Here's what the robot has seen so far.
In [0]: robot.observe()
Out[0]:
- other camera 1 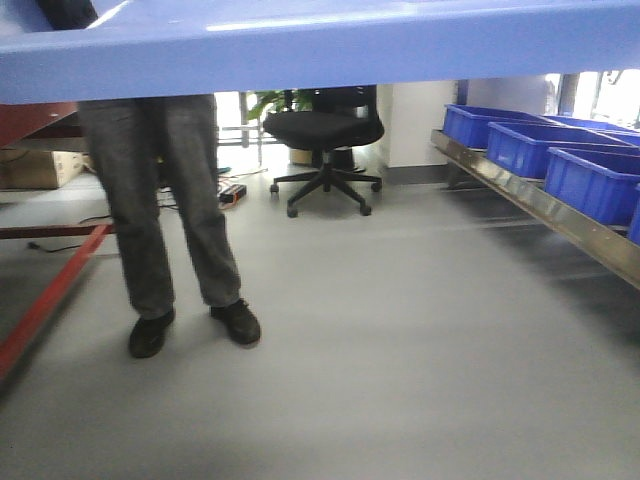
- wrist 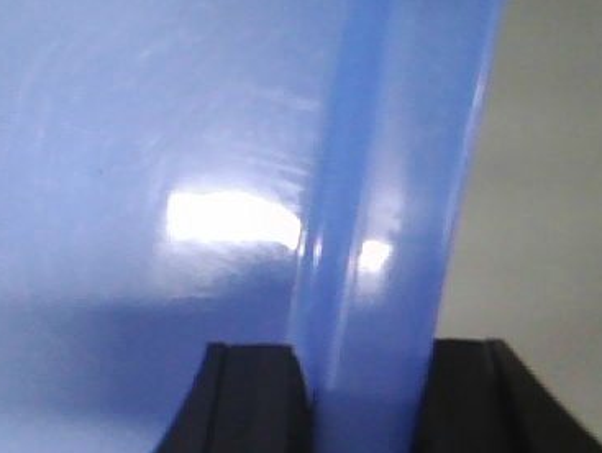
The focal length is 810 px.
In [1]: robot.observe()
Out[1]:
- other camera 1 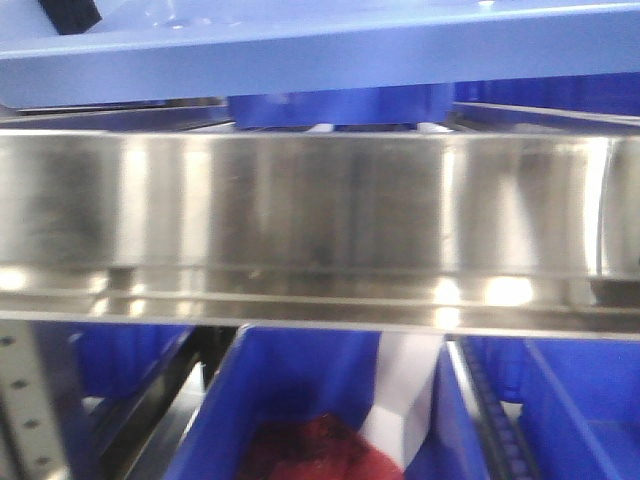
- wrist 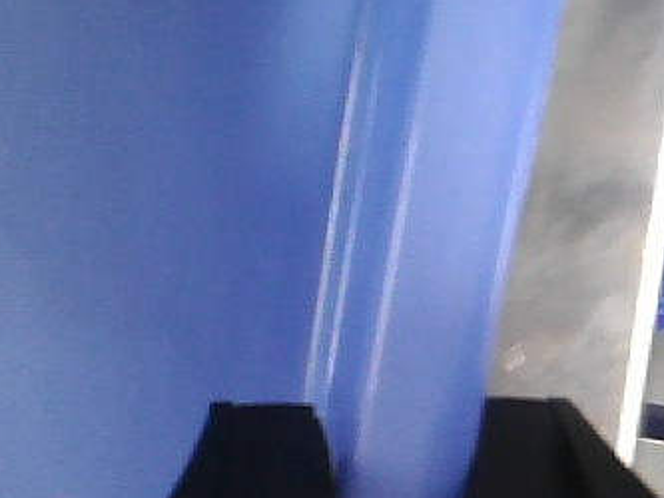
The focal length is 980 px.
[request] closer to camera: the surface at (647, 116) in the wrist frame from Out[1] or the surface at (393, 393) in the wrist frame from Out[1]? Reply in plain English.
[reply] When the surface at (647, 116) in the wrist frame from Out[1] and the surface at (393, 393) in the wrist frame from Out[1] are compared by distance to the camera, the closer is the surface at (393, 393) in the wrist frame from Out[1].
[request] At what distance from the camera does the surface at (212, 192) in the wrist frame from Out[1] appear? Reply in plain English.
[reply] From where the picture was taken, the surface at (212, 192) in the wrist frame from Out[1] is about 21.4 cm away.
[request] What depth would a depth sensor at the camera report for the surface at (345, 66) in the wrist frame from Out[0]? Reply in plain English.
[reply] The image puts the surface at (345, 66) in the wrist frame from Out[0] at a depth of 15.0 cm.
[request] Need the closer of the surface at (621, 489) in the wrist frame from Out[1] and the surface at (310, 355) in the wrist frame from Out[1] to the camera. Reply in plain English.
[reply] Depth-wise, of the surface at (621, 489) in the wrist frame from Out[1] and the surface at (310, 355) in the wrist frame from Out[1], the nearer is the surface at (621, 489) in the wrist frame from Out[1].
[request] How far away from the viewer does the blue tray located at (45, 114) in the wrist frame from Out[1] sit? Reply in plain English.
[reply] The estimated depth of the blue tray located at (45, 114) in the wrist frame from Out[1] from the camera is 21.1 cm.
